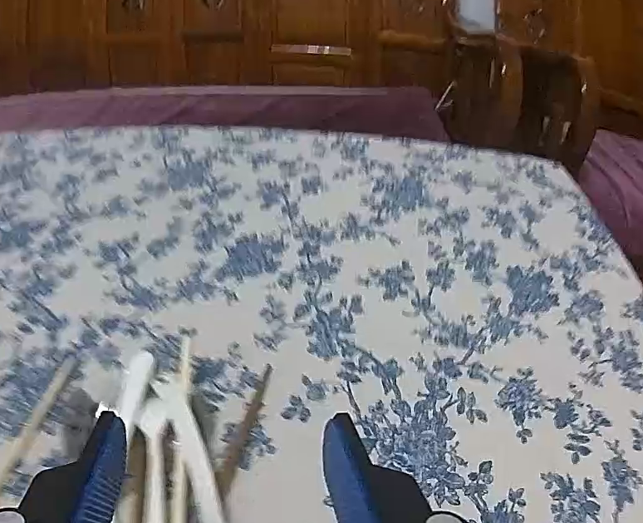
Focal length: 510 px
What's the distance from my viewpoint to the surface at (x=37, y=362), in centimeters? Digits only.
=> 29.8
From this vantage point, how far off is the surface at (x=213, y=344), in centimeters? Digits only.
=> 32.7
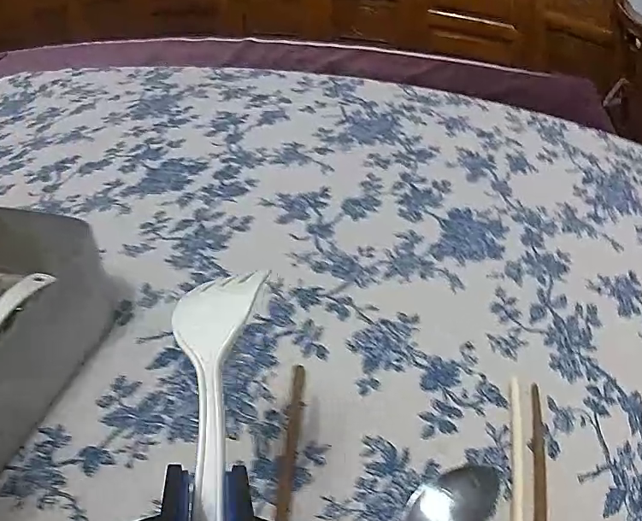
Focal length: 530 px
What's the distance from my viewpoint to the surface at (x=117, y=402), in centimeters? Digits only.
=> 22.9
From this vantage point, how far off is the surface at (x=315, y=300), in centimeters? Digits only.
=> 29.0
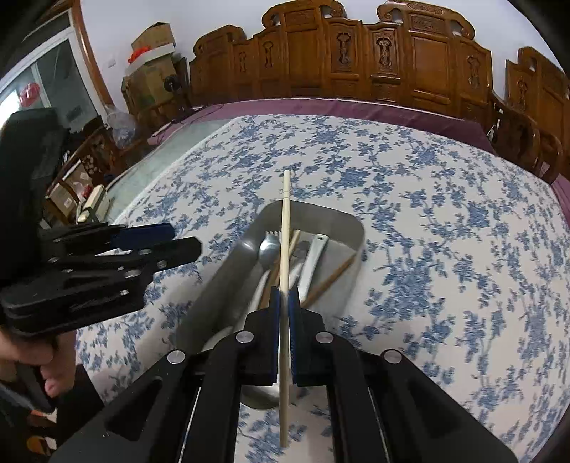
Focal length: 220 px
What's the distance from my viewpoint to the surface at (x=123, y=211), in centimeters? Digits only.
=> 45.4
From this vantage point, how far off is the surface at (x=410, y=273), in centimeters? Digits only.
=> 22.6
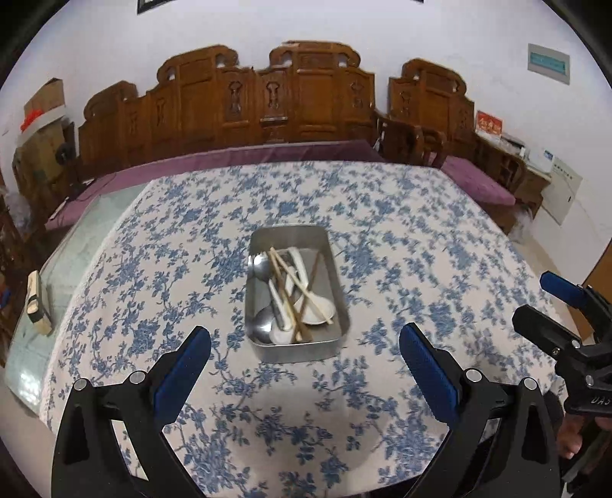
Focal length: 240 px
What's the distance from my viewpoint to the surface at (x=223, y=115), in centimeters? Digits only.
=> 110.8
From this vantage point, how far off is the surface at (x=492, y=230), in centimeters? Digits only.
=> 49.6
